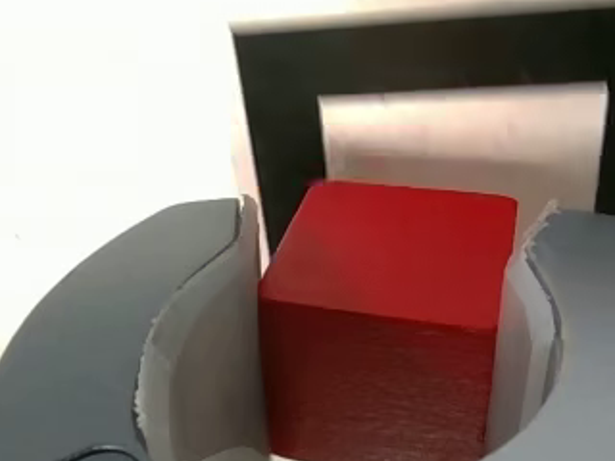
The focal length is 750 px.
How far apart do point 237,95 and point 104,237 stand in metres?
0.060

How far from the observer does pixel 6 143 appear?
19.5cm

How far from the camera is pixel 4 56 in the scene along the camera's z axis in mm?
182

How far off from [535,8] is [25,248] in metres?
0.149

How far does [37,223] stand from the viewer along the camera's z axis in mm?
208

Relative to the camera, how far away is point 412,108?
6.79 inches

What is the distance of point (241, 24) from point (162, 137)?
0.036 meters

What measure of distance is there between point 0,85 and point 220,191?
0.200 feet

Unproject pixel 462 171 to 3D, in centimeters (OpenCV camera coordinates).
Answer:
(3.6, -1.3, 17.8)

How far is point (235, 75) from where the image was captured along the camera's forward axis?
17.5cm

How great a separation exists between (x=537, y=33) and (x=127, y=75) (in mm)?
92

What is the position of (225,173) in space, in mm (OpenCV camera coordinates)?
(-21, -14, 189)

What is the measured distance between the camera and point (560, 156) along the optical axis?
173 mm

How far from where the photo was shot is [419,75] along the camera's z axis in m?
0.168

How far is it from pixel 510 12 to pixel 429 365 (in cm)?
8.0

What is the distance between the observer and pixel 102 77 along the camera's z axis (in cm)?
18.1

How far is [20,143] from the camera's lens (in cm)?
19.5

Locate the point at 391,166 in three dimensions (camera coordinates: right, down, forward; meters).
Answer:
(0.019, -0.015, 0.181)
